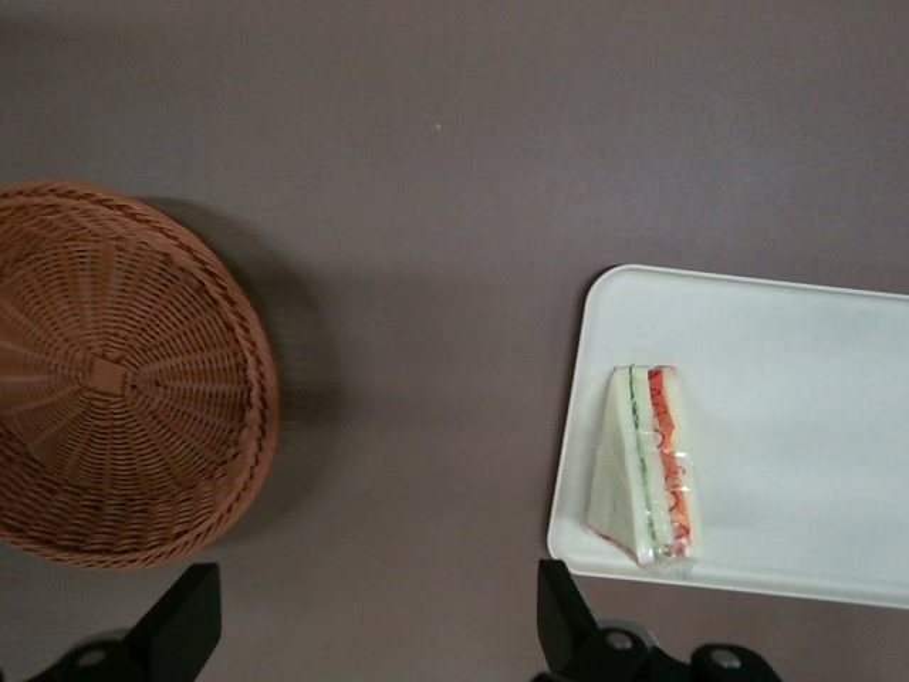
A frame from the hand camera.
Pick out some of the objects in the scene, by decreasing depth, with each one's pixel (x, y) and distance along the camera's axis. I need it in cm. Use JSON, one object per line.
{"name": "white tray", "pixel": [797, 397], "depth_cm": 44.1}
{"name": "brown wicker basket", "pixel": [139, 402], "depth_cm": 44.0}
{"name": "wrapped sandwich", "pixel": [644, 502], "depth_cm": 37.8}

